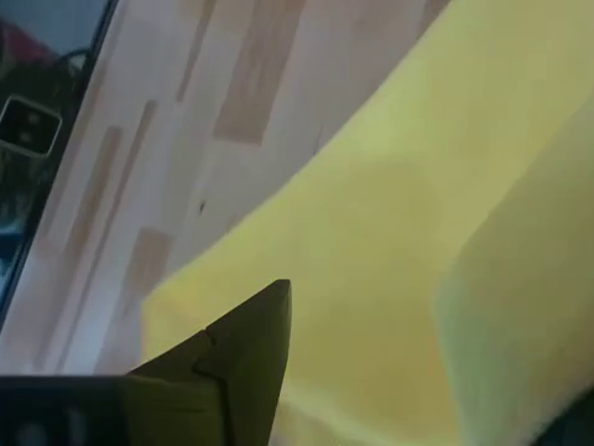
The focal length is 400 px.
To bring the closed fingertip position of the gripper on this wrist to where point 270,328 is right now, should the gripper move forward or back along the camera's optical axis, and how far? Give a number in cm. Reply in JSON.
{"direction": "back", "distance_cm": 2.5}

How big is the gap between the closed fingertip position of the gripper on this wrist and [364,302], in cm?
9.0

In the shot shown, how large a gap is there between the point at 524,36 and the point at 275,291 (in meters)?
0.180

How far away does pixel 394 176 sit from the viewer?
0.672ft

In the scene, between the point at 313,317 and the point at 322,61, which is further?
the point at 322,61

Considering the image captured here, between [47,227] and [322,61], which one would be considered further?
[47,227]

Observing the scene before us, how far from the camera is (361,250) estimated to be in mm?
204

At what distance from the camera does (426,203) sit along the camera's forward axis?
0.639 feet

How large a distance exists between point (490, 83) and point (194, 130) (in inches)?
8.06

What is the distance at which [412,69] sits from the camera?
21.5cm

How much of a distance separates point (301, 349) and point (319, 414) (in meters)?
0.032

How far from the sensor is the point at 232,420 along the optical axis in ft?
0.208

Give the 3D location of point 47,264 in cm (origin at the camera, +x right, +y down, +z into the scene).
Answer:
(-21.6, 3.6, 36.6)

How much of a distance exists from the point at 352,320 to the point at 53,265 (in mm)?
287

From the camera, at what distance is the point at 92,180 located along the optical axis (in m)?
0.359

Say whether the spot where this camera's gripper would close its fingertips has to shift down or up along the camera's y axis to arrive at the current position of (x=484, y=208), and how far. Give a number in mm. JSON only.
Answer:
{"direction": "up", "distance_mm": 26}

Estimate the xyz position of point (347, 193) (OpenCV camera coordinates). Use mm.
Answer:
(28, -16, 217)

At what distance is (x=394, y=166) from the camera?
8.10 inches

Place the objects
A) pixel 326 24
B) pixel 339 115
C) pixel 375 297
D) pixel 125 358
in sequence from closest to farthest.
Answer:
pixel 375 297
pixel 339 115
pixel 326 24
pixel 125 358

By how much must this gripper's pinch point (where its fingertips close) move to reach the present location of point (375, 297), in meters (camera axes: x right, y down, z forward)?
(0.019, 0.017, 0.085)

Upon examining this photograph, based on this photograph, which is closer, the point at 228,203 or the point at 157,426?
the point at 157,426

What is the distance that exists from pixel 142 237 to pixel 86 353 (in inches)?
3.82

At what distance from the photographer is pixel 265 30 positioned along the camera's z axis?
28.8 centimetres

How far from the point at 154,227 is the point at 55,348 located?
5.27 inches

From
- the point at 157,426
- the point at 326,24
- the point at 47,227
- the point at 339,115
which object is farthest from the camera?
the point at 47,227

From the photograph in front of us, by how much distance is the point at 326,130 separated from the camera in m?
0.241

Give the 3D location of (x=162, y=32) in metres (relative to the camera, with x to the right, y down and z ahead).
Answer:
(-0.114, -0.163, 0.355)
